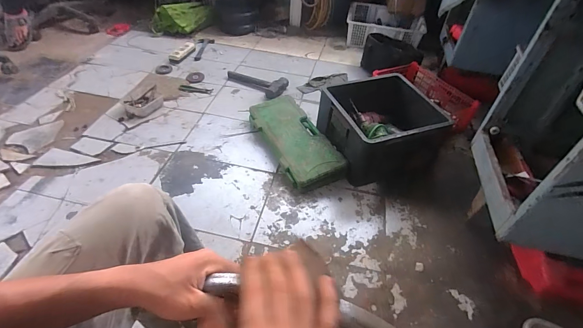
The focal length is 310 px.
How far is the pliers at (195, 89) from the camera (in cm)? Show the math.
Edge pixels: (178, 87), (212, 92)
Physical size across the view ≈ 17.2 cm
Size in the image = √((212 - 178)² + (92 - 87)²) = 34 px
Distance from the camera = focal length · physical size / size in the image = 310 · 17.2 / 34 = 156.8 cm
